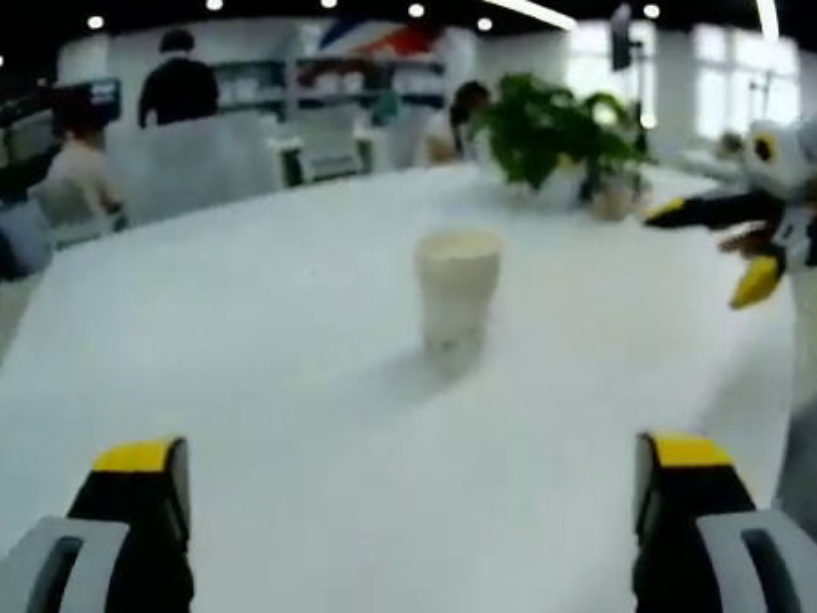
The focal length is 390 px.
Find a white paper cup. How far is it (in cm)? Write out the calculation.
Pixel: (457, 295)
Edge pixels: (422, 301), (490, 301)
Apparent size = 490 - 422 = 68 px
Physical size ≈ 5.6 cm
Distance from the camera = focal length * physical size / apparent size = 390 * 5.6 / 68 = 32.1 cm
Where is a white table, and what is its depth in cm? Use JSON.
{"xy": [304, 558], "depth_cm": 17.7}
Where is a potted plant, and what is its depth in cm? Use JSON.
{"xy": [552, 135], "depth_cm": 71.2}
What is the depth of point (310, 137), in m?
2.800
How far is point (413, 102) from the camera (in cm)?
575.4
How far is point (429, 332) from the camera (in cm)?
34.1
